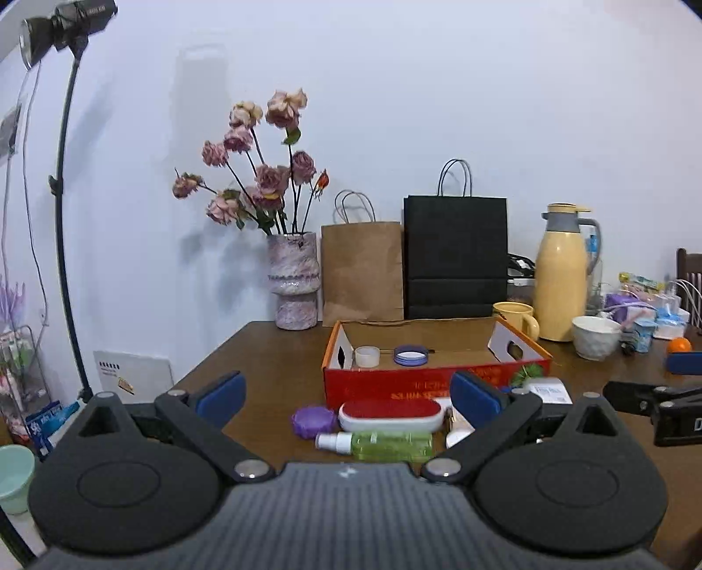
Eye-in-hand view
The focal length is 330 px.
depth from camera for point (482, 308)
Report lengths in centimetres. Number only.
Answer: 76
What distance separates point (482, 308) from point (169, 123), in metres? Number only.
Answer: 1.08
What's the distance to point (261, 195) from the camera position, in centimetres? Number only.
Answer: 65
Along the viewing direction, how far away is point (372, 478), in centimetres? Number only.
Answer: 6
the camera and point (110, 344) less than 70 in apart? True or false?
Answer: true
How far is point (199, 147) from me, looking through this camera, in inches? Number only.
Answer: 33
